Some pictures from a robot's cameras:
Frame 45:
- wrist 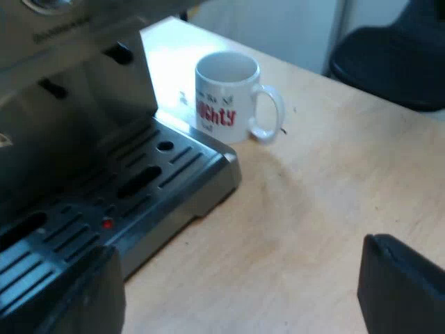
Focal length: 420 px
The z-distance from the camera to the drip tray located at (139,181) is seventeen inches.
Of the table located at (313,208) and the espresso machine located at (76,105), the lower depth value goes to the espresso machine.
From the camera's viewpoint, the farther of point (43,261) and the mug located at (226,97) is the mug located at (226,97).
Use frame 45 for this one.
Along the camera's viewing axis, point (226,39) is thirty inches out.
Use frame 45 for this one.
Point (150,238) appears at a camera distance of fifteen inches.
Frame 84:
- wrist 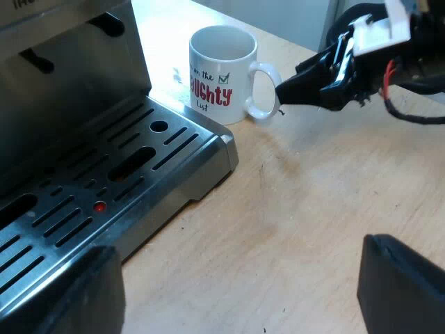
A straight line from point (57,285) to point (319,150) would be eighteen inches long.
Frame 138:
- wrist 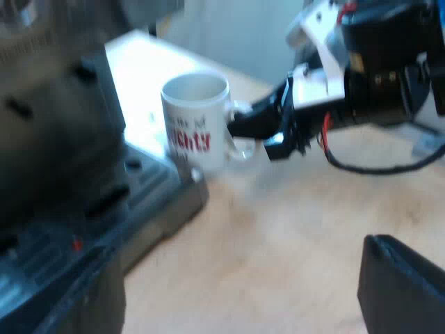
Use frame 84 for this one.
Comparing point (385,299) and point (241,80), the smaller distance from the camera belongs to point (385,299).
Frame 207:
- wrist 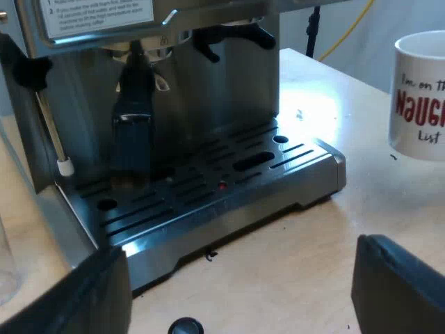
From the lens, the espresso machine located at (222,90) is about nineteen inches away.
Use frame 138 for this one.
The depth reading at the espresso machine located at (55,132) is seventeen inches.
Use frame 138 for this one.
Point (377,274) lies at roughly four inches from the camera.
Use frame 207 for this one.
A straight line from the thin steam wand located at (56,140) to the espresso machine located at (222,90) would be eight inches long.
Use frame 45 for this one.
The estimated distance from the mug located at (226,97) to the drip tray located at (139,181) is six inches.
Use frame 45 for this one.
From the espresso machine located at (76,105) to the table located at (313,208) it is eleven inches.
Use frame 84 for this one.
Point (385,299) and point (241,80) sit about sixteen inches from each other.
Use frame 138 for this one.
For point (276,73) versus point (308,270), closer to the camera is point (308,270).
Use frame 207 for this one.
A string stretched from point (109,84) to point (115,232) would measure five inches.
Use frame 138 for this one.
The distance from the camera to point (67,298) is three inches.
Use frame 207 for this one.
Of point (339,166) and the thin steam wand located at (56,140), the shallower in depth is the thin steam wand located at (56,140).
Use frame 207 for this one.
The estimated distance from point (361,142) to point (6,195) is nineteen inches.
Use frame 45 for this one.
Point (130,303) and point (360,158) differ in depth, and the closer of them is point (130,303).
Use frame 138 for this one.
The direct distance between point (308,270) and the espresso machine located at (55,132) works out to twelve inches.
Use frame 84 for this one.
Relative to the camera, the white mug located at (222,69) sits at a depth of nineteen inches.
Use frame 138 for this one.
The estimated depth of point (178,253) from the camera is eighteen inches.
